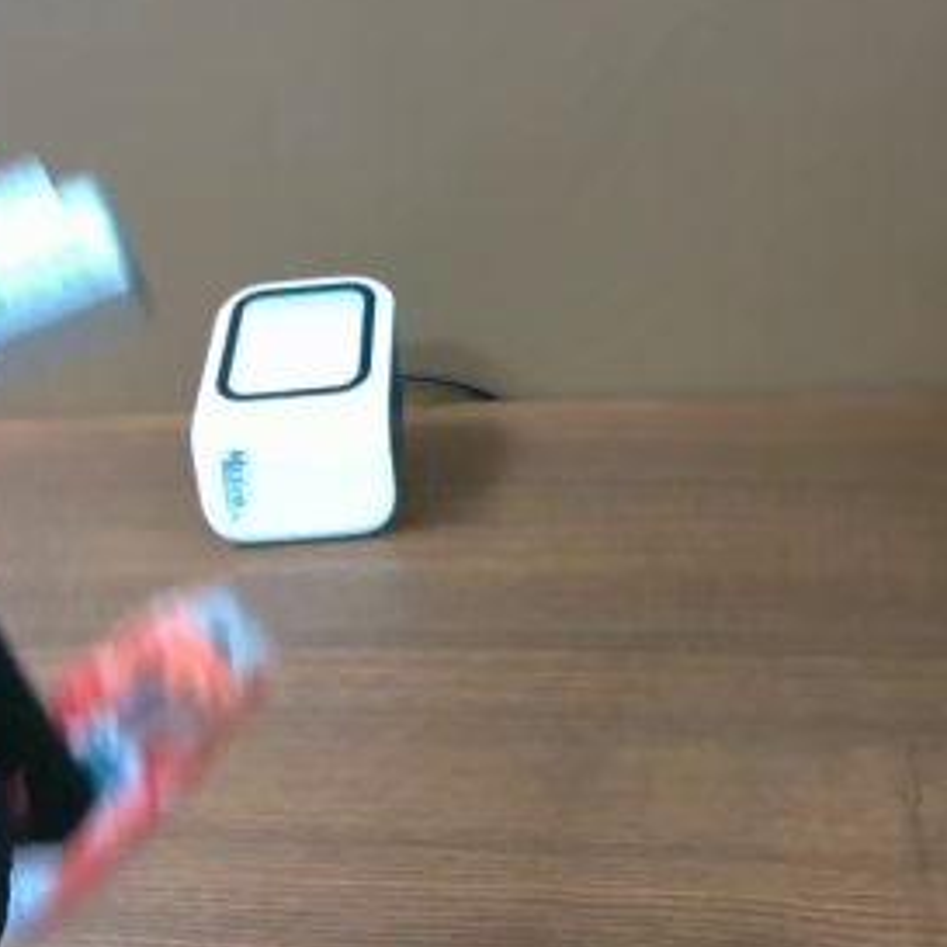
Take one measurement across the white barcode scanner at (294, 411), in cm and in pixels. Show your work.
True size ≈ 9.3 cm
Endpoints: (195, 411), (397, 411)
Apparent size = 397 - 195 = 202 px
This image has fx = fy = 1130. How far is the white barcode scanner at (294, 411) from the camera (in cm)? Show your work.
Distance = focal length * true size / apparent size = 1130 * 9.3 / 202 = 52.0 cm
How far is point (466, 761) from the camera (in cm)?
37.9
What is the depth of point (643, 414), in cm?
61.3
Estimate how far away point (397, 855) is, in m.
0.34
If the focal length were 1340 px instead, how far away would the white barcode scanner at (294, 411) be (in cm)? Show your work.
Distance = focal length * true size / apparent size = 1340 * 9.3 / 202 = 61.7 cm
